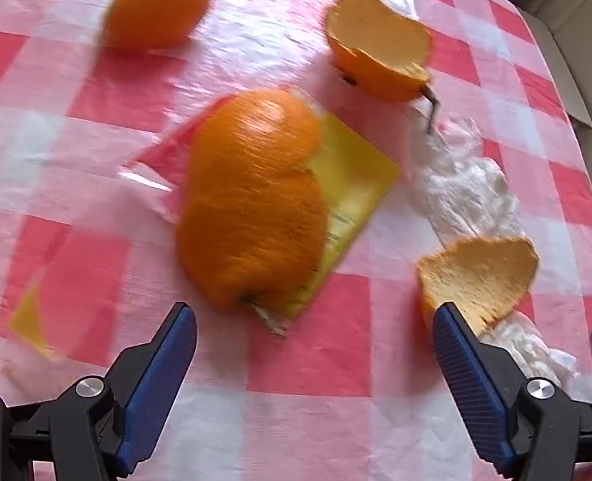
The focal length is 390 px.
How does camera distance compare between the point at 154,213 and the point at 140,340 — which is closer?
the point at 140,340

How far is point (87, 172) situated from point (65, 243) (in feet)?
0.117

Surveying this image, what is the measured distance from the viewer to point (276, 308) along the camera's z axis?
0.163 metres

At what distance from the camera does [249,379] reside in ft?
0.497

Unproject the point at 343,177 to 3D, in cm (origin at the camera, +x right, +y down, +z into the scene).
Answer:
(2.4, -3.3, 20.0)

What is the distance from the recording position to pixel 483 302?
0.181 metres

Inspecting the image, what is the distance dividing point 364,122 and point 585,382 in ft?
0.722

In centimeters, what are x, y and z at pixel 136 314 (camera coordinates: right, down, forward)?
(-6.5, 3.1, 14.9)

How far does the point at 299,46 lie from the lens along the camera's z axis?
232mm

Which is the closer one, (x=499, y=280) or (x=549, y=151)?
(x=499, y=280)

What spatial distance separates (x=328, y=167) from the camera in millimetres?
199

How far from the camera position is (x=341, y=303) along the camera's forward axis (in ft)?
0.575

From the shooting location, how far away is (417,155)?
212mm

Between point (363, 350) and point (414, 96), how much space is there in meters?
0.141

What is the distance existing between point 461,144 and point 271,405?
0.189 metres

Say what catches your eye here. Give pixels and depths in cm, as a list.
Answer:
- yellow paper (353, 200): 19.7 cm
- pink-and-white checked cloth (15, 200): 14.7 cm
- large orange peel (251, 200): 14.6 cm
- white tissue (468, 188): 21.1 cm

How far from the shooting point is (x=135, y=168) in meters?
0.171

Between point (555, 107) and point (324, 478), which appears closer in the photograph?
point (324, 478)
